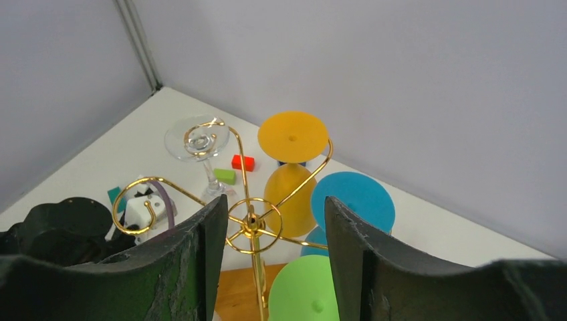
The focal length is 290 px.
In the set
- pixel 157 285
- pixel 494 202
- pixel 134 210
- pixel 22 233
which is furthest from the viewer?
pixel 494 202

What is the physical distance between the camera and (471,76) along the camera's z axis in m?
0.455

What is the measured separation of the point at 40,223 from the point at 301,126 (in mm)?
276

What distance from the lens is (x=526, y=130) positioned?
1.540ft

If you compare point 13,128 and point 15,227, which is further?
point 13,128

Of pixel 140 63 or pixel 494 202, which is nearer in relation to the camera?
pixel 494 202

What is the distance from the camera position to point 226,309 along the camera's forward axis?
501 mm

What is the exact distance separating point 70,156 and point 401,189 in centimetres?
84.2

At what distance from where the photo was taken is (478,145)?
0.531 m

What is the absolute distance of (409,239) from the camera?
0.610 metres

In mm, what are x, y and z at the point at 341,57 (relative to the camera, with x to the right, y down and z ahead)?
(109, -199, 545)

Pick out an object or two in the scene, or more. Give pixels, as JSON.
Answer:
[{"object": "wire hub", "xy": [253, 224]}, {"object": "red block", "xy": [250, 163]}, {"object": "yellow glass", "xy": [293, 136]}, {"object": "green glass", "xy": [301, 291]}, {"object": "blue glass", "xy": [352, 194]}, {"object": "clear glass", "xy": [198, 138]}]

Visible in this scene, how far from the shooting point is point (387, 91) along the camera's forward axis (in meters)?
0.549

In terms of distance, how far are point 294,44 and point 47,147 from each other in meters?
0.648

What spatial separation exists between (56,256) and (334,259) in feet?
1.027

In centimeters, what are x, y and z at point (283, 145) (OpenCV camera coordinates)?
(0.0, -1.8, 30.3)

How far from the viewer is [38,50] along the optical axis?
0.605 meters

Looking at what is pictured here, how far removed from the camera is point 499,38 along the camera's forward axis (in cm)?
40.2
